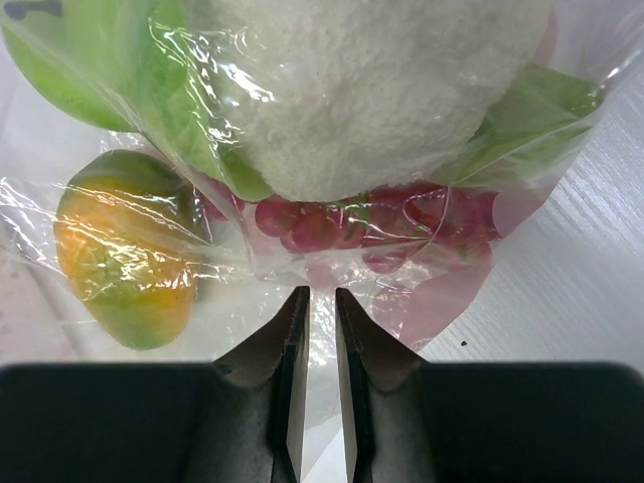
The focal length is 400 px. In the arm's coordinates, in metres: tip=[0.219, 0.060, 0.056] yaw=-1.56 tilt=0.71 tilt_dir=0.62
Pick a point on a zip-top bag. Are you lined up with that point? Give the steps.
Zip-top bag: pixel (423, 302)
Spot straight below the gripper: (354, 269)
Offset right in the picture ≈ 0.029 m
Offset up in the picture ≈ -0.016 m
Picture right, in the arm's axes = (cos(yaw), sin(yaw)) = (cos(-1.56), sin(-1.56)) = (0.011, -1.000)
Picture up, in the arm's axes = (-sin(yaw), cos(yaw)) = (1.000, 0.011)
Move = offset right × picture right + offset up × picture up = 0.029 × (0.011, -1.000) + (-0.016) × (1.000, 0.011) = (-0.016, -0.029) m
Goal = tip + move = (0.219, 0.060) + (-0.016, -0.029) = (0.203, 0.031) m
Length of the move = √((-0.016)² + (-0.029)²) = 0.033 m
Lined up (within 0.02 m)? 0.033 ≥ 0.02, so no
